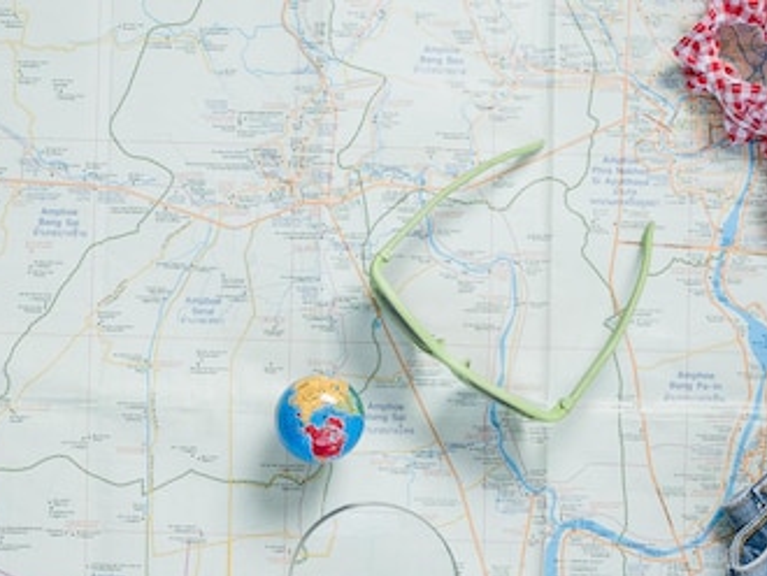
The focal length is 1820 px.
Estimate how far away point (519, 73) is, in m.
0.973
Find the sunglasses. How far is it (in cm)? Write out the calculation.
Pixel: (461, 361)
Edge pixels: (396, 233), (593, 379)
Apparent size = √((593 − 396)² + (379 − 233)²) = 245 px
Actual size ≈ 12.8 cm
Distance = focal length × actual size ÷ apparent size = 1820 × 12.8 ÷ 245 = 95.1 cm
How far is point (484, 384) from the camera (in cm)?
94.1
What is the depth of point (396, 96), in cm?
97.0
